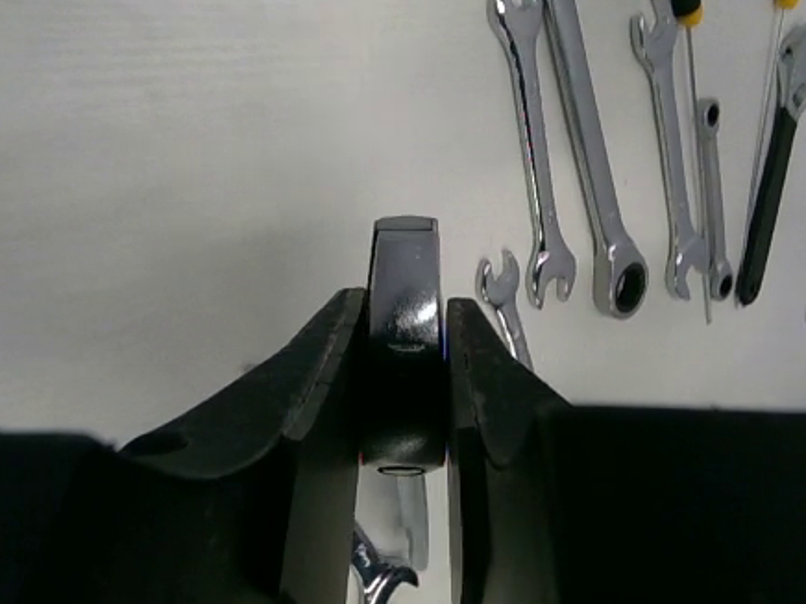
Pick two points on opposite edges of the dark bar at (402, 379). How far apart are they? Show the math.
True span ≈ 4.7 cm
Edge pixels: (402, 217), (402, 471)
Span in pixels = 471 − 217 = 254 px
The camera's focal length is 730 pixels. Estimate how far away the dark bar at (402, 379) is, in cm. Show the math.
Depth = focal length × true span ÷ span in pixels = 730 × 4.7 ÷ 254 = 13.5 cm
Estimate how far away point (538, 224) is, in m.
0.333
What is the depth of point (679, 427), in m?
0.035
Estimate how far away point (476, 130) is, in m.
0.296
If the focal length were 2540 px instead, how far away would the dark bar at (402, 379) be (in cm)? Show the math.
Depth = focal length × true span ÷ span in pixels = 2540 × 4.7 ÷ 254 = 47.0 cm
